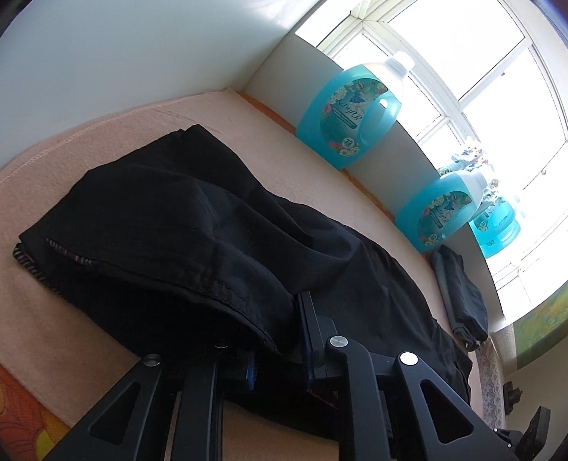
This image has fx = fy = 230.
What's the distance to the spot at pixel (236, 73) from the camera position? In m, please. 0.381 m
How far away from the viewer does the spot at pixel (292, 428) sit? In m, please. 0.114 m
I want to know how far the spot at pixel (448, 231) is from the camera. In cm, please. 50.5 cm
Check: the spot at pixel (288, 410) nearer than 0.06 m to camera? no
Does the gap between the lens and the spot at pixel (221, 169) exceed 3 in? yes
